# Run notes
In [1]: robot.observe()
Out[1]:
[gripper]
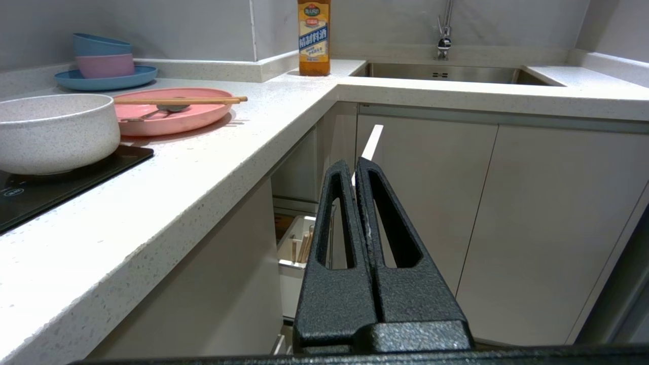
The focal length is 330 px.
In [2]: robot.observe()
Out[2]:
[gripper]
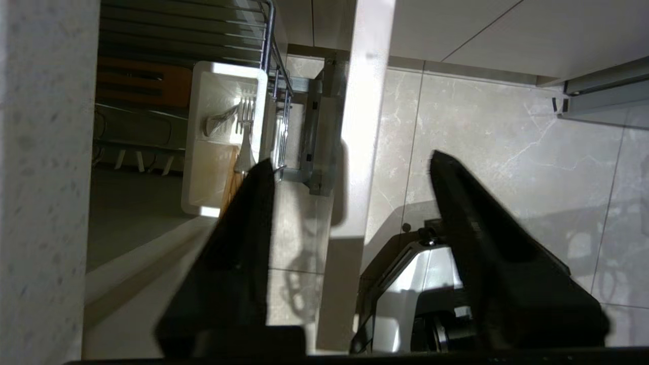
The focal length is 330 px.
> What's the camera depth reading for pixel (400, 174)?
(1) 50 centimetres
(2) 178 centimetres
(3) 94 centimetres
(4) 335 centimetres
(3) 94 centimetres
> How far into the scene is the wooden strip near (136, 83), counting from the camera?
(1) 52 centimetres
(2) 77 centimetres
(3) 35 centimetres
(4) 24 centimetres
(3) 35 centimetres
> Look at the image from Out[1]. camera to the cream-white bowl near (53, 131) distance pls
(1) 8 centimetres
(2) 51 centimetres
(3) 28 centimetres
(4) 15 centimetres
(3) 28 centimetres
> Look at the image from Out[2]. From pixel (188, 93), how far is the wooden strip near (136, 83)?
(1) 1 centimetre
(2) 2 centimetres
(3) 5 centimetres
(3) 5 centimetres
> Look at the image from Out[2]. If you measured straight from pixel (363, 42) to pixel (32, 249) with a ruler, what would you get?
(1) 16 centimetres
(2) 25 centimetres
(1) 16 centimetres
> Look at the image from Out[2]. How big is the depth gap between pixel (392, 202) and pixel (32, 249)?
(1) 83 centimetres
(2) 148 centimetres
(1) 83 centimetres
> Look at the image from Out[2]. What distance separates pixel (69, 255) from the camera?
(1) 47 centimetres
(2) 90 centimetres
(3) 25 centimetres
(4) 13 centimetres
(4) 13 centimetres
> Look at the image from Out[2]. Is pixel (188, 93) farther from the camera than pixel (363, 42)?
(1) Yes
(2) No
(1) Yes
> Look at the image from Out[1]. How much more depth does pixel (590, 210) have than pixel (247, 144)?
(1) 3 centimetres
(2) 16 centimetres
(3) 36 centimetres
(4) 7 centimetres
(3) 36 centimetres
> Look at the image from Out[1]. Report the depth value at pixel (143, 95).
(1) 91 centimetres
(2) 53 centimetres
(2) 53 centimetres
